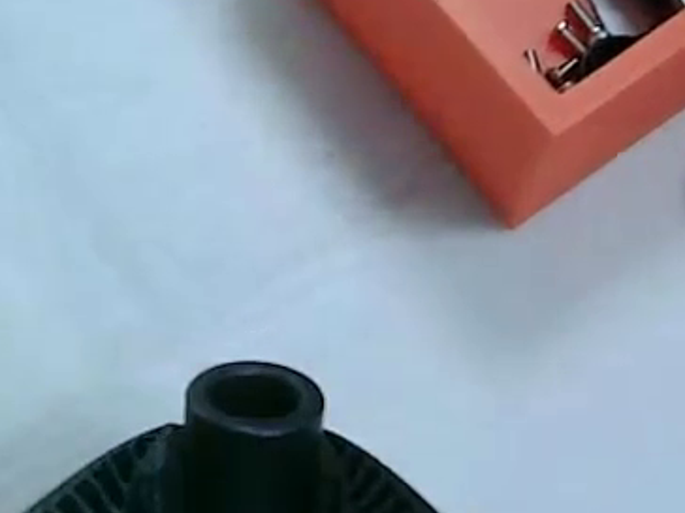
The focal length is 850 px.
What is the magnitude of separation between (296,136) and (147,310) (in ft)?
0.177

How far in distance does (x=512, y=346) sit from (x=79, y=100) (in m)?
0.119

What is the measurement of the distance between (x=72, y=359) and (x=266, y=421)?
0.090 metres

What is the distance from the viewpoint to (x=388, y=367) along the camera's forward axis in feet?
0.611

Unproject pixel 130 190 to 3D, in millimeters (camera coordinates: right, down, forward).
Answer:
(-51, -16, 202)

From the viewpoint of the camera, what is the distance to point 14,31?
21.6cm

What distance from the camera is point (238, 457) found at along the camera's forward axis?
0.377 ft

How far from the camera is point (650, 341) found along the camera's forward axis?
18.4 cm

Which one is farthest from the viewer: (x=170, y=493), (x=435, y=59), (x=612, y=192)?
(x=612, y=192)

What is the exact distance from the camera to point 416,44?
0.175 meters

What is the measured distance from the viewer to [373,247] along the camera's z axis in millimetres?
194

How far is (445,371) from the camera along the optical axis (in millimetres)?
185

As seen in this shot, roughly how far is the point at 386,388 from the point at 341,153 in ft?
0.184

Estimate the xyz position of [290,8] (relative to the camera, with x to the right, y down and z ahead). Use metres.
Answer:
(-0.013, -0.060, 0.212)

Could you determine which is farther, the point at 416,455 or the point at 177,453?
the point at 416,455

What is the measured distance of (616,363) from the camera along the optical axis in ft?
0.602

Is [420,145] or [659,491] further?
[420,145]

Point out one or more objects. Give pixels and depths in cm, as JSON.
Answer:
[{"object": "black cylindrical sleeve", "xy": [253, 466], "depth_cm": 11.5}]
